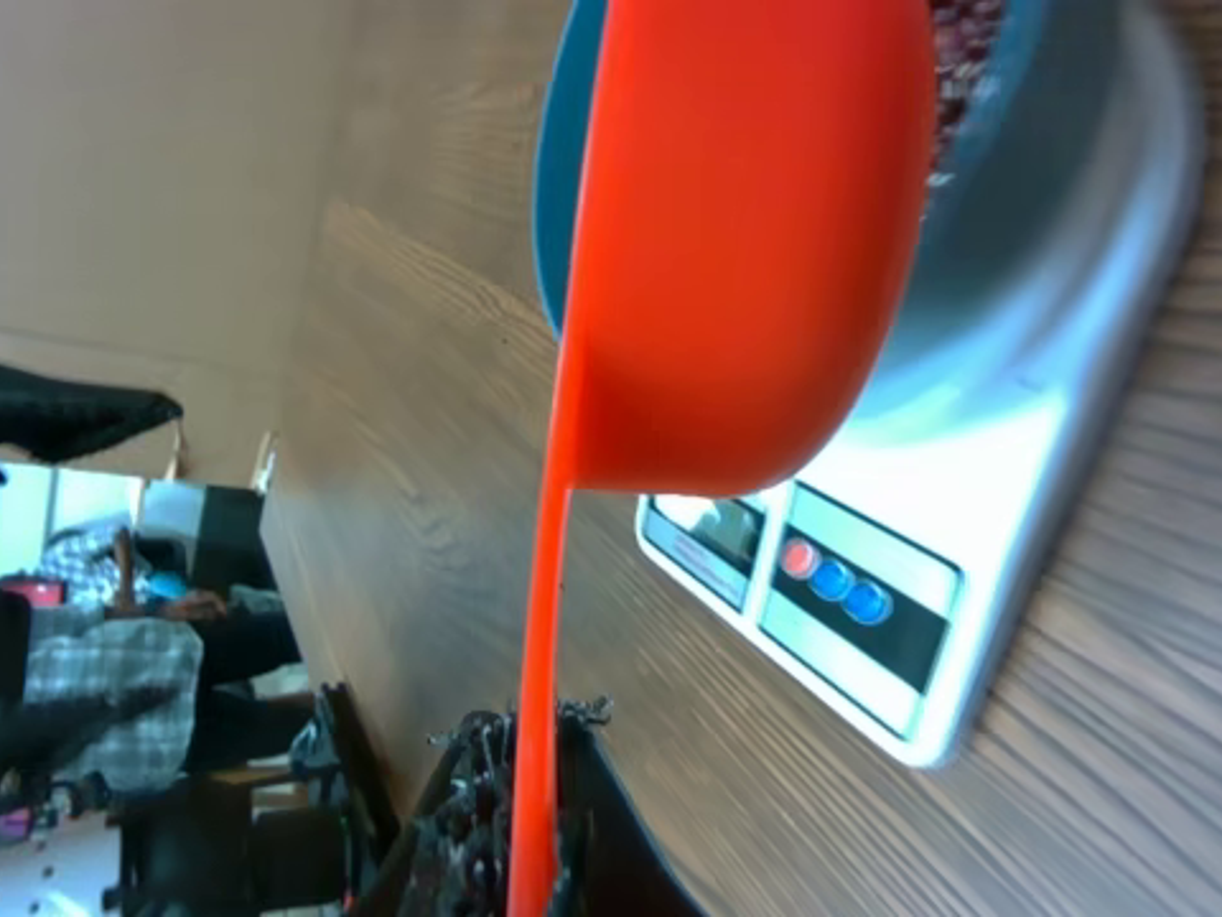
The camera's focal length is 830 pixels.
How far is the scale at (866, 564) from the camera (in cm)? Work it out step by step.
Actual size ≈ 16.8 cm
Opposite edges: (769, 655), (1193, 212)
Size in pixels = √((1193 − 769)² + (655 − 212)²) = 613 px
Depth = focal length × actual size / size in pixels = 830 × 16.8 / 613 = 22.7 cm
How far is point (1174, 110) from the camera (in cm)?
18.5
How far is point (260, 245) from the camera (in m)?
0.937
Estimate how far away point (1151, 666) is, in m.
0.194
